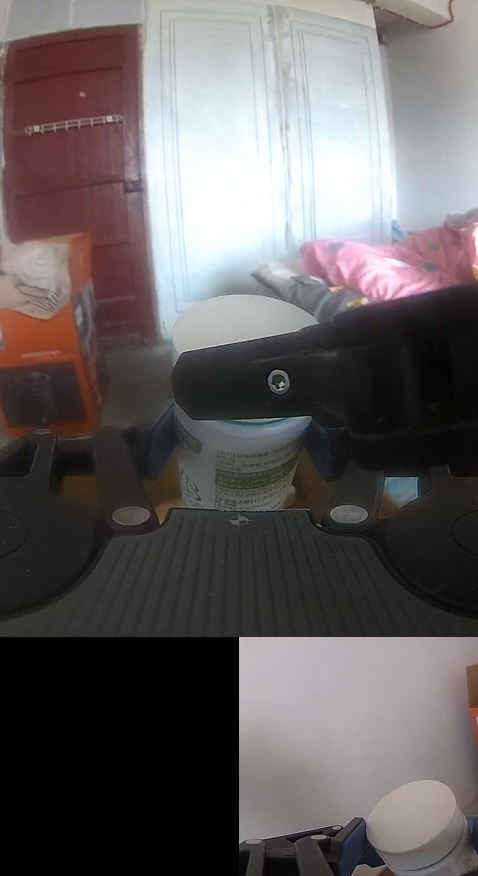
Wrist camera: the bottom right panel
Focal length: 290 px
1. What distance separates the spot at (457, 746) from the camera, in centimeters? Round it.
From where the picture was taken, the spot at (457, 746) is about 143 cm away.
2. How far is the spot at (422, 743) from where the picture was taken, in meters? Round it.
The spot at (422, 743) sits 1.28 m from the camera.
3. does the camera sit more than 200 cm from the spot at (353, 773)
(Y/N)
N
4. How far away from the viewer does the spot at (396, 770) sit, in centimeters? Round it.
In camera coordinates, the spot at (396, 770) has a depth of 118 cm.
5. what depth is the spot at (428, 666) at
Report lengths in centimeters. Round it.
Seen from the camera, the spot at (428, 666) lies at a depth of 130 cm.
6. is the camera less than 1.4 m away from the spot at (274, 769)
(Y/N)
Y
